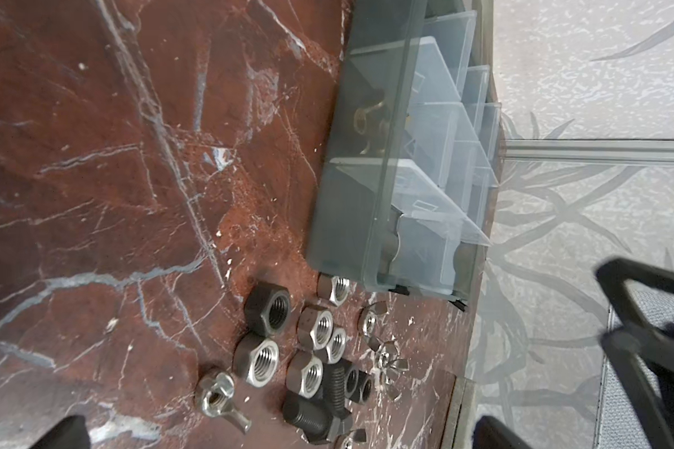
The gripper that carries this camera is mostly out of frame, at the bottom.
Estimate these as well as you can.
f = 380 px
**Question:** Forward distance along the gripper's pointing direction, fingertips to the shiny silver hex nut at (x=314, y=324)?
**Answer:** around 0.123 m

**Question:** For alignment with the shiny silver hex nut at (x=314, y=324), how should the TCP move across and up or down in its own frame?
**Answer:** 0.021 m right; 0.071 m down

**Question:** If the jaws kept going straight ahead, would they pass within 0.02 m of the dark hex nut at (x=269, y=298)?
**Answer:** nope

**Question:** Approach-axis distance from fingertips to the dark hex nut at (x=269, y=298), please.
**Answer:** around 0.096 m

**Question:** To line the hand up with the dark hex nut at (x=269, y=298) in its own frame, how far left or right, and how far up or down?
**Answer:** 0.006 m left; 0.032 m down

